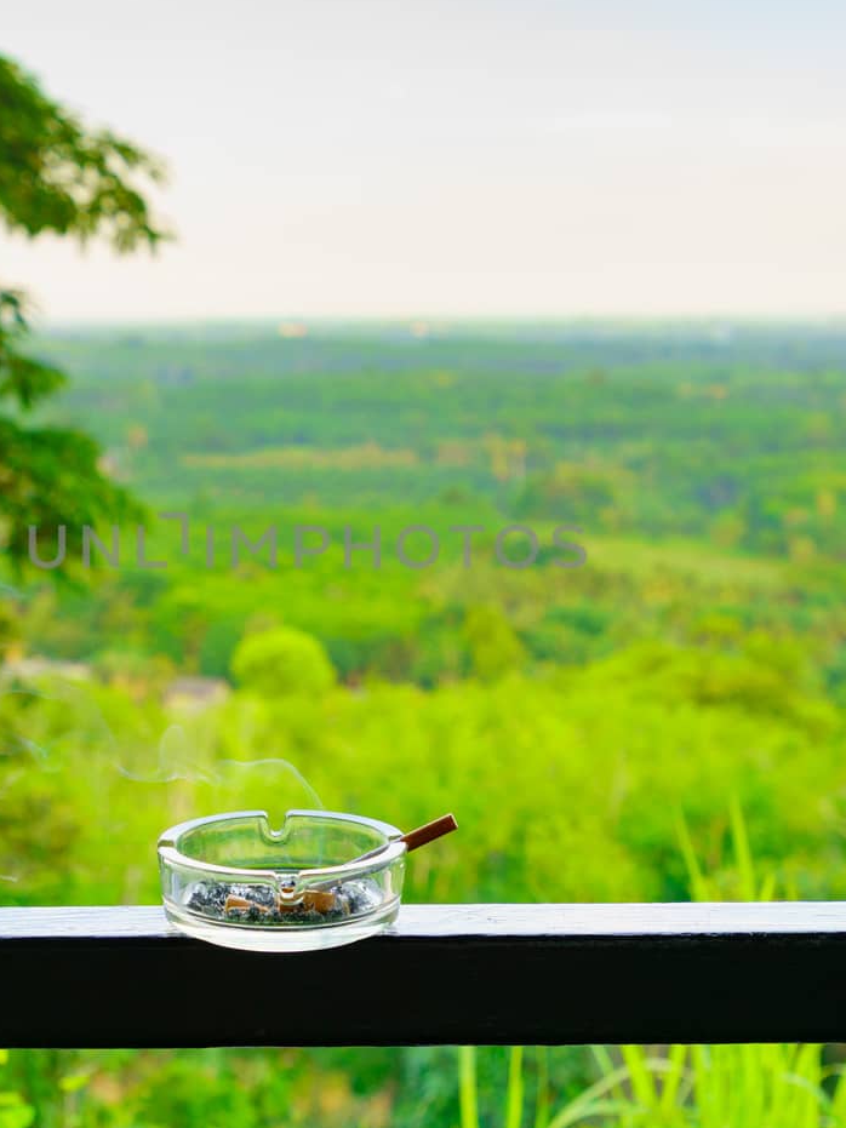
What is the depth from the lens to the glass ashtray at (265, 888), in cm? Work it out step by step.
Edges: (159, 876), (404, 876)
Real span parallel to the image plane ≈ 13.4 cm
Span in pixels = 404 − 159 = 245 px
Focal length ≈ 1400 px
Depth = focal length × real span ÷ span in pixels = 1400 × 13.4 ÷ 245 = 76.6 cm
